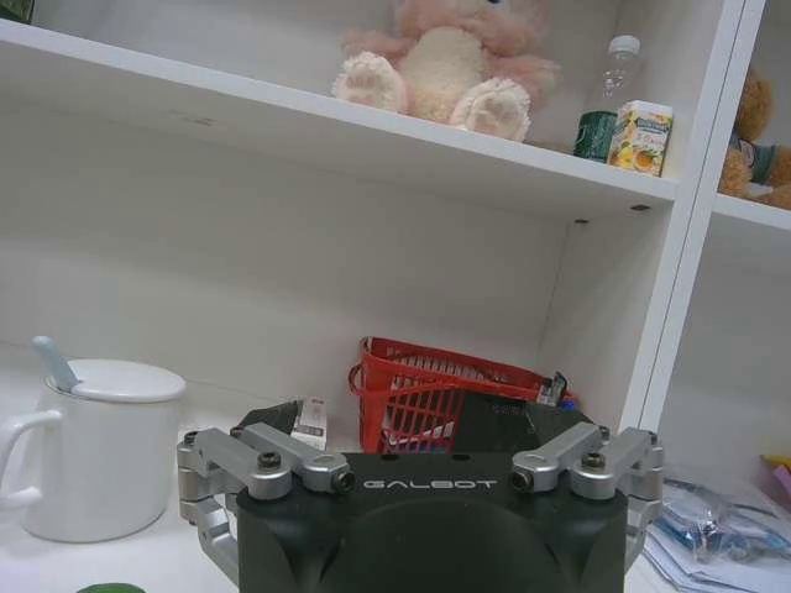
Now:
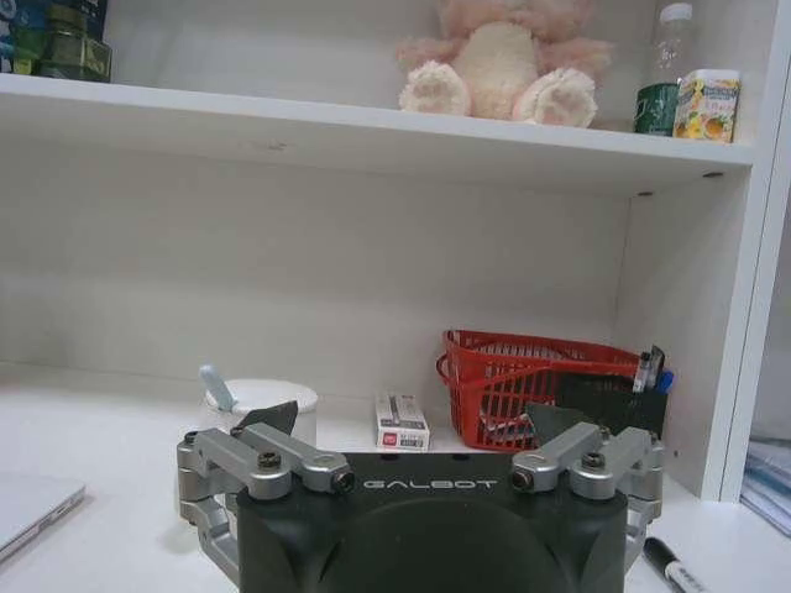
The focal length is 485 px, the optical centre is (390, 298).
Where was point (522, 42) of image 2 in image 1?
[470, 50]
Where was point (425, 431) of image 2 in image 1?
[322, 439]
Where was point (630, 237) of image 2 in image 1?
[563, 264]
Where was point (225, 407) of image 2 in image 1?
[64, 386]
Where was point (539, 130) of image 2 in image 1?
[467, 136]
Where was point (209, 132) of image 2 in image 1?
[128, 95]
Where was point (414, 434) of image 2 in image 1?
[310, 440]
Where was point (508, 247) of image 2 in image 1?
[441, 259]
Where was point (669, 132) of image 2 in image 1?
[604, 160]
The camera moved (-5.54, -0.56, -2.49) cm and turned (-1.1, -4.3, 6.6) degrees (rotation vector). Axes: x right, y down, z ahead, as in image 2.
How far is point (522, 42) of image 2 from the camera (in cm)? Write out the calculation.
Match in image 1: (470, 50)
Lens distortion: small
Corrected for the turn = (470, 50) rotated by (1.1, 4.3, -6.6) degrees = (478, 25)
Disparity in x = 478 - 522 = -44 px
Pixels from centre = 478 - 390 = 88 px
Depth = (focal length * move right - pixels from centre * move ahead) / disparity = (485 * (-5.54) - 88 * (-2.49)) / (-44) = (-2686.9 - (-219.12)) / (-44) = -2467.78 / (-44) = 56.1 cm
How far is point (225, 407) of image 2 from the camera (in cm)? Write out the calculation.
Match in image 1: (64, 386)
Lens distortion: small
Corrected for the turn = (64, 386) rotated by (1.1, 4.3, -6.6) degrees = (126, 406)
Disparity in x = 126 - 225 = -99 px
Pixels from centre = 126 - 390 = -264 px
Depth = (focal length * move right - pixels from centre * move ahead) / disparity = (485 * (-5.54) - (-264) * (-2.49)) / (-99) = (-2686.9 - 657.36) / (-99) = -3344.26 / (-99) = 33.8 cm
